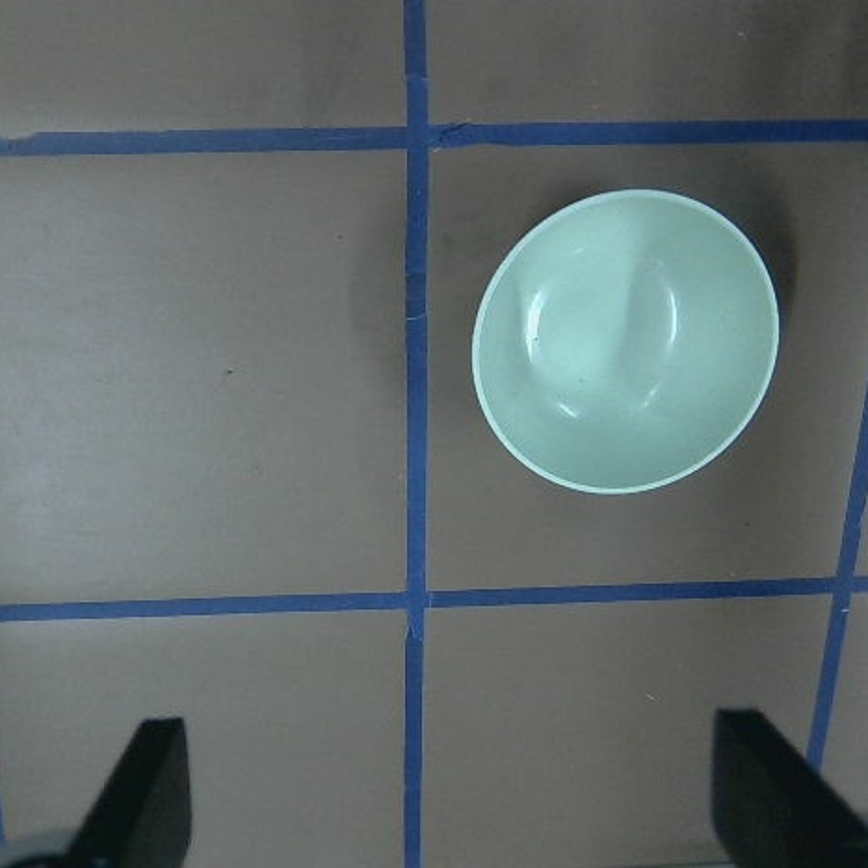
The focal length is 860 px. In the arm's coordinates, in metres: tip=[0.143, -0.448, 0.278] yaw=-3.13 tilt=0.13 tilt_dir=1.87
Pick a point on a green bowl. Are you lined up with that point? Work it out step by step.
Green bowl: at (627, 333)
Going straight down, the gripper lands at: (384, 406)
Error right in the picture ~ 0.121 m
Error up in the picture ~ 0.035 m
Picture right, in the arm's axes = (cos(yaw), sin(yaw)) = (cos(-3.13), sin(-3.13)) = (-1.000, -0.012)
Picture up, in the arm's axes = (-sin(yaw), cos(yaw)) = (0.012, -1.000)
Move = error right * picture right + error up * picture up = 0.121 * (-1.000, -0.012) + 0.035 * (0.012, -1.000) = (-0.121, -0.036) m
Goal = tip + move = (0.143, -0.448) + (-0.121, -0.036) = (0.022, -0.484) m
Distance to move = sqrt((-0.121)**2 + (-0.036)**2) = 0.126 m
Lined up (within 0.02 m)? 0.126 >= 0.02, so no
